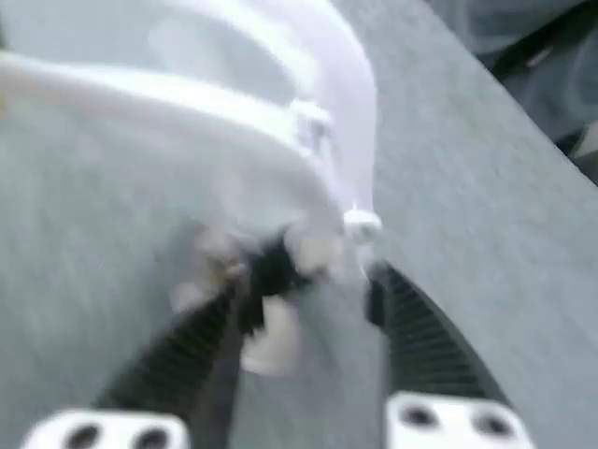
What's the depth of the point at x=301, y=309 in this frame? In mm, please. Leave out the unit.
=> 289
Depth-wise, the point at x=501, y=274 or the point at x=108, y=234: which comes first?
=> point at x=108, y=234
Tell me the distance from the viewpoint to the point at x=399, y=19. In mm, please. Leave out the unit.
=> 416
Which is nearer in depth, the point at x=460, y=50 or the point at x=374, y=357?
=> point at x=374, y=357
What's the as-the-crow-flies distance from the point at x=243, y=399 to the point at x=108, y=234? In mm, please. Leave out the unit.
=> 129
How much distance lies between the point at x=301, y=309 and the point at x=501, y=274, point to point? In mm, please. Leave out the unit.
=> 189
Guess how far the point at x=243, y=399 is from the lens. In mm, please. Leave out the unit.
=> 258
